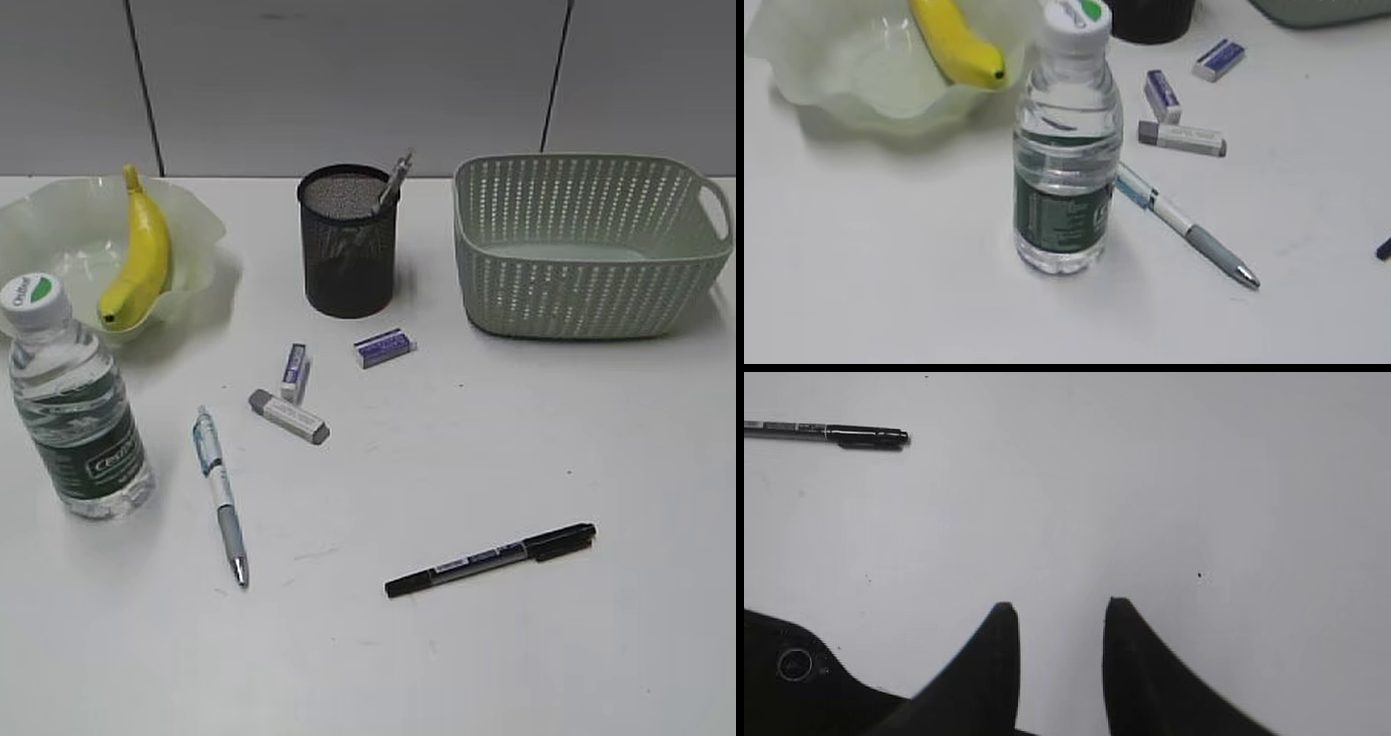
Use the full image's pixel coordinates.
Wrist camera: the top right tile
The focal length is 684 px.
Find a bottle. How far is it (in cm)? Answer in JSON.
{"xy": [1064, 158], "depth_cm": 34.2}
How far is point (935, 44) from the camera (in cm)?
52.2
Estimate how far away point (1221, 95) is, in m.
0.534
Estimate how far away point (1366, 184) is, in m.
0.475
